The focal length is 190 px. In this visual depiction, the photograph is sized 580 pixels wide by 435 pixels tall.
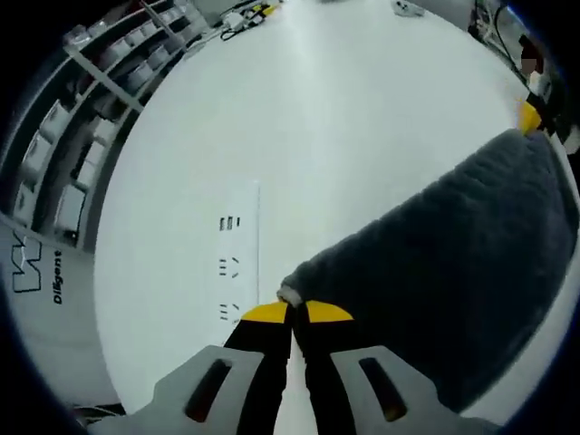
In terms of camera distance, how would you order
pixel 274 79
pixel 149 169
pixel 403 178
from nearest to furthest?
pixel 403 178, pixel 274 79, pixel 149 169

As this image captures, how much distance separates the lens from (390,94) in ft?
0.54

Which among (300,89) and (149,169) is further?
(149,169)

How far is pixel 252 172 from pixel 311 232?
8.9 centimetres

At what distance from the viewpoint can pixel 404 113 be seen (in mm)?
153

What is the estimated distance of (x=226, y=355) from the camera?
54 millimetres

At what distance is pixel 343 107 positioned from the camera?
0.586 ft

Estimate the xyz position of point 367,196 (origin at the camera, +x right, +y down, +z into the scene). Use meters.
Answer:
(0.058, -0.016, 0.144)

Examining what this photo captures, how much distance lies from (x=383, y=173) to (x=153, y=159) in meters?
0.39

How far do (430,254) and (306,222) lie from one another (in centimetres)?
9.8

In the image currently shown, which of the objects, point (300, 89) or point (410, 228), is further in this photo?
point (300, 89)

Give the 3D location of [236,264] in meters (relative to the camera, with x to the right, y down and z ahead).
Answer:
(-0.051, 0.043, 0.165)

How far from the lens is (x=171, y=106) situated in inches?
14.27

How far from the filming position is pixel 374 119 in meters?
0.16

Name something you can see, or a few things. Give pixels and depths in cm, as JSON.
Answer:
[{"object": "pale strip", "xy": [231, 264], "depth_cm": 16.6}]

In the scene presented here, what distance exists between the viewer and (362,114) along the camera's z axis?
16.8 cm

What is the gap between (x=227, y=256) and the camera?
6.72 inches

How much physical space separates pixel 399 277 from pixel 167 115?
0.54 metres
